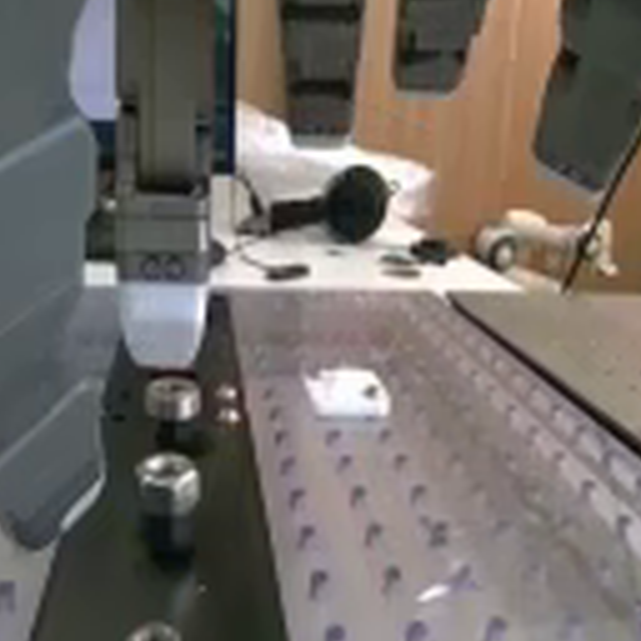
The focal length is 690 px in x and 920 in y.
1. Give the pixel coordinates of any larger nut.
(167,488)
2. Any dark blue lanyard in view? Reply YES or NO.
NO
3. Tell me how far into the scene the point at (613,628) sits, measured from the camera.
Approx. 21.0 cm
